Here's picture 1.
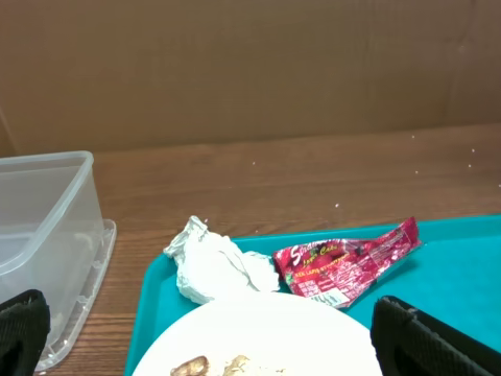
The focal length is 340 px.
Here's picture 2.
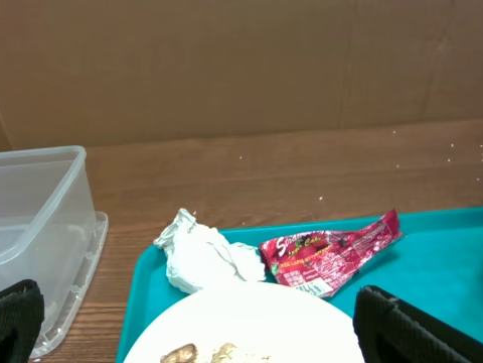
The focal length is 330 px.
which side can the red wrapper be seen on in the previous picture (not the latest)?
right
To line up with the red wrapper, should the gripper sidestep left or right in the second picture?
right
